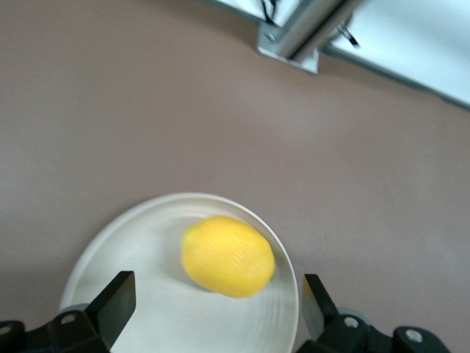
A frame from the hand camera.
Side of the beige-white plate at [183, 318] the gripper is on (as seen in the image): right
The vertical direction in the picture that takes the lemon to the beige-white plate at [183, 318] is down.
